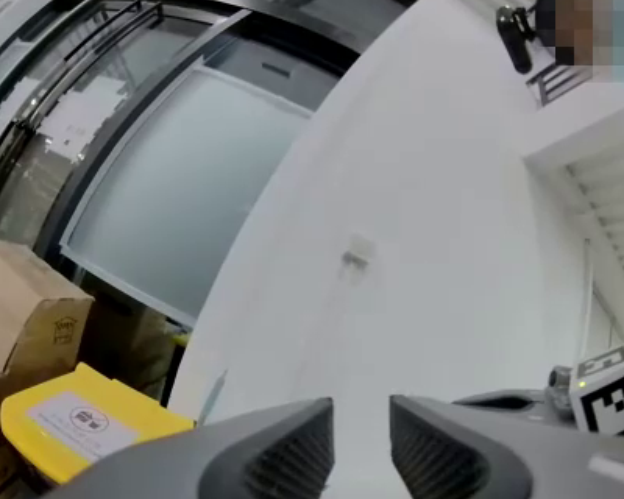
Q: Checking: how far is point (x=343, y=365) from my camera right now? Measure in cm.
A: 66.8
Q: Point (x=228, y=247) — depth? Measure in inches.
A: 39.2
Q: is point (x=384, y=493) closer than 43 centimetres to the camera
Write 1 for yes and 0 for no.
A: 0
